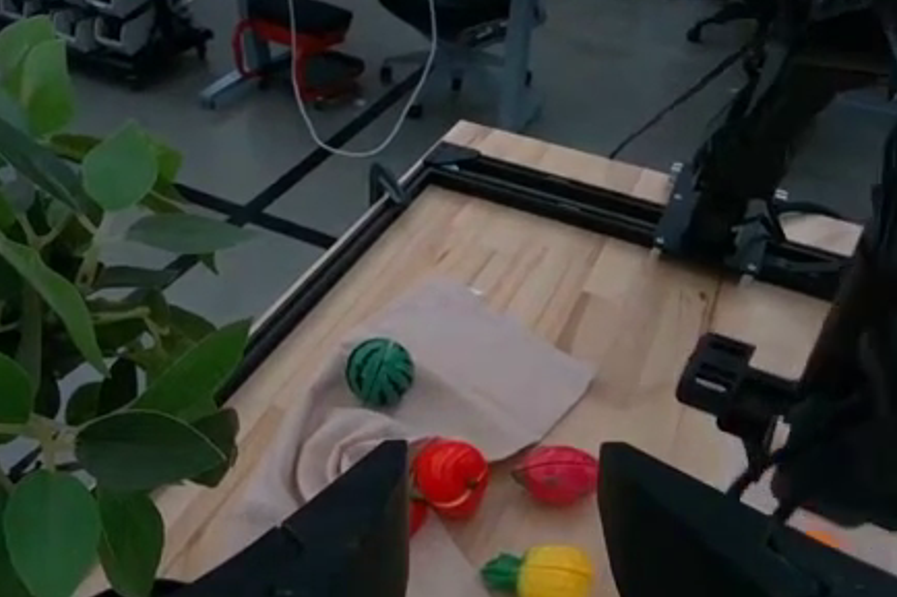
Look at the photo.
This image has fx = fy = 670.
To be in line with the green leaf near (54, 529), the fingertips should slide ten centimetres to the left.
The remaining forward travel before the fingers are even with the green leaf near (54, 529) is three centimetres.
